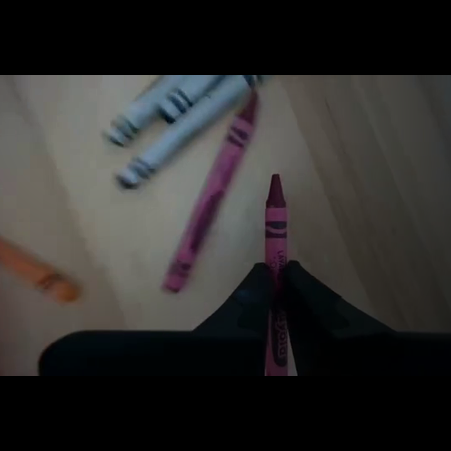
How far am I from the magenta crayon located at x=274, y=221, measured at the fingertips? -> About 2.3 centimeters.
